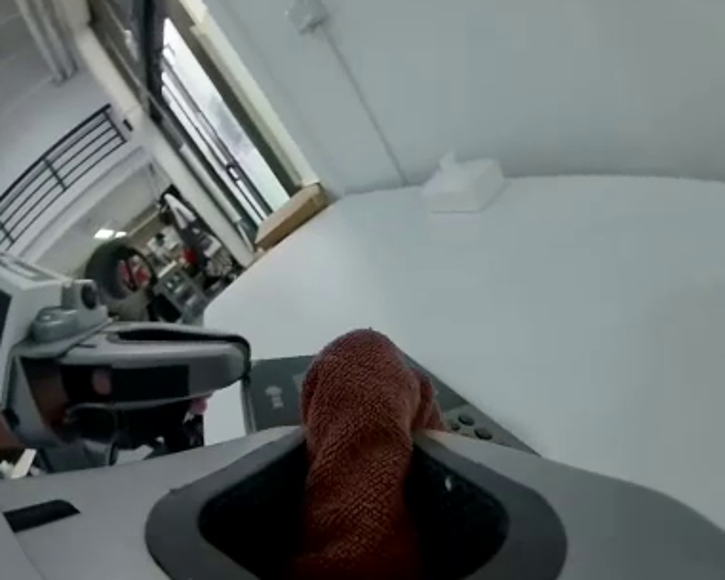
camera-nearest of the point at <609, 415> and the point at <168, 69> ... point at <609, 415>
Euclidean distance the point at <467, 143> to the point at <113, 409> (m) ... 0.65
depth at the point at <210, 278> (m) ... 3.74
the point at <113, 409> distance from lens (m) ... 0.13
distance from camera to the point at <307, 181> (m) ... 1.81
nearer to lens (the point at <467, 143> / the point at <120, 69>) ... point at <467, 143>
